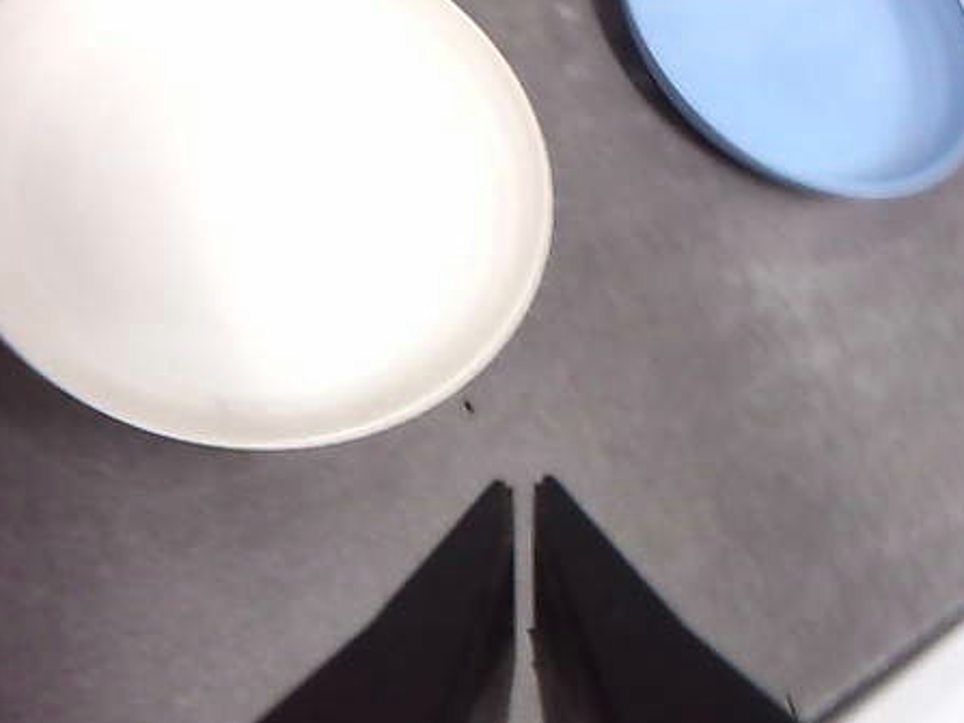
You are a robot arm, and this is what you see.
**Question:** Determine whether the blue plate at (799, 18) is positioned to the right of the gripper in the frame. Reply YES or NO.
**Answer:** YES

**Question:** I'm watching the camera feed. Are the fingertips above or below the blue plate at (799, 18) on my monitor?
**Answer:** below

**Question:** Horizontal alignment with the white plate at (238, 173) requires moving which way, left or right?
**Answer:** left

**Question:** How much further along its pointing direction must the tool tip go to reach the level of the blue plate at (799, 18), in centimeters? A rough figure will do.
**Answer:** 40

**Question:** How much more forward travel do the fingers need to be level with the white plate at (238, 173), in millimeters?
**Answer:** 233

